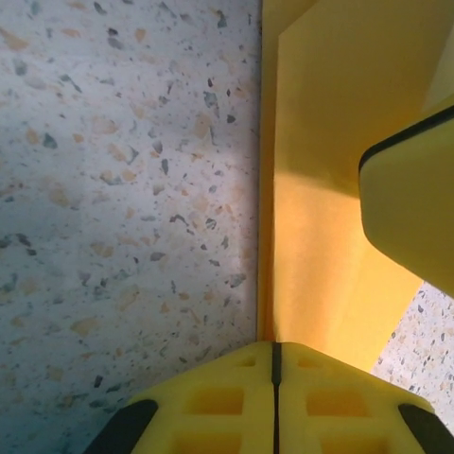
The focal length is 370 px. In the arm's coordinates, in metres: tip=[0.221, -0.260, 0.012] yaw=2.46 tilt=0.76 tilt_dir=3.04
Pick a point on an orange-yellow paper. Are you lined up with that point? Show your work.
Orange-yellow paper: pixel (353, 68)
Where the gripper would land if lowered straight down: (268, 356)
Gap right in the picture ≈ 0.025 m
Gap up in the picture ≈ 0.076 m
Picture right, in the arm's axes = (cos(yaw), sin(yaw)) = (cos(2.46), sin(2.46)) = (-0.777, 0.630)
Picture up, in the arm's axes = (-sin(yaw), cos(yaw)) = (-0.630, -0.777)
Move = gap right × picture right + gap up × picture up = 0.025 × (-0.777, 0.630) + 0.076 × (-0.630, -0.777) = (-0.067, -0.043) m
Target = tip + move = (0.221, -0.260) + (-0.067, -0.043) = (0.154, -0.303) m
Length of the move = √((-0.067)² + (-0.043)²) = 0.080 m
Lined up (within 0.02 m)? 0.080 ≥ 0.02, so no
